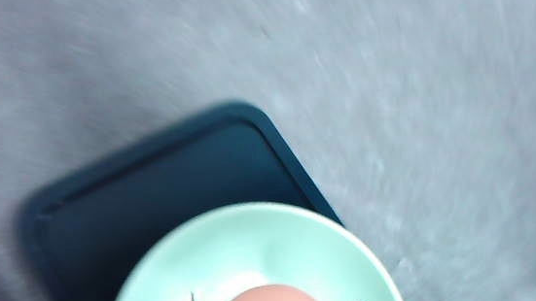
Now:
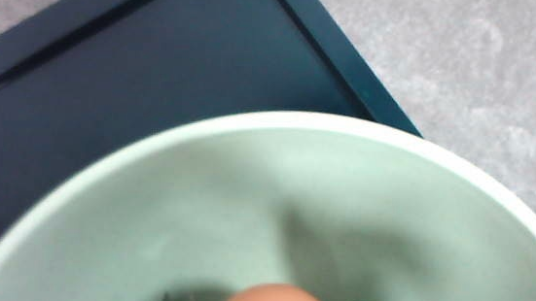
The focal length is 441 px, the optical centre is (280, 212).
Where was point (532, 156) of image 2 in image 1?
[398, 230]
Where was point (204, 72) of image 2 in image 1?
[225, 177]
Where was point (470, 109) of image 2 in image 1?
[365, 203]
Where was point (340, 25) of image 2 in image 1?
[298, 156]
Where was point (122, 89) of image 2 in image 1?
[181, 184]
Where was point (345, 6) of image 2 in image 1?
[301, 146]
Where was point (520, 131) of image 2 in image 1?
[392, 215]
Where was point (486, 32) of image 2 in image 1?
[376, 164]
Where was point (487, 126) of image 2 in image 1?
[374, 213]
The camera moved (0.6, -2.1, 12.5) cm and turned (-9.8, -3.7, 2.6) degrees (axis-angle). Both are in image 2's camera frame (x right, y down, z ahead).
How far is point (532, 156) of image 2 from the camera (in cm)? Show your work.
Match in image 1: (398, 230)
Lens distortion: small
Corrected for the turn = (398, 230) rotated by (9.8, 3.7, -2.6) degrees = (429, 148)
Shift in x = 429 - 532 = -103 px
Pixels from centre = 429 - 280 = 149 px
Depth = (focal length * move right - pixels from centre * move ahead) / shift = (441 * 0.6 - 149 * 12.5) / (-103) = (264.6 - 1862.5) / (-103) = -1597.9 / (-103) = 15.5 cm
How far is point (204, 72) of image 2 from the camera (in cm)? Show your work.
Match in image 1: (225, 177)
Lens distortion: small
Corrected for the turn = (225, 177) rotated by (9.8, 3.7, -2.6) degrees = (249, 102)
Shift in x = 249 - 204 = 45 px
Pixels from centre = 249 - 280 = -31 px
Depth = (focal length * move right - pixels from centre * move ahead) / shift = (441 * 0.6 - (-31) * 12.5) / 45 = (264.6 - (-387.5)) / 45 = 652.1 / 45 = 14.5 cm
